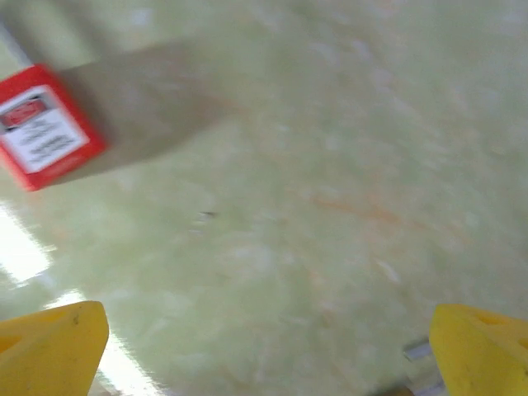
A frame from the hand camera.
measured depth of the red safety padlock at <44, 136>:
14 centimeters
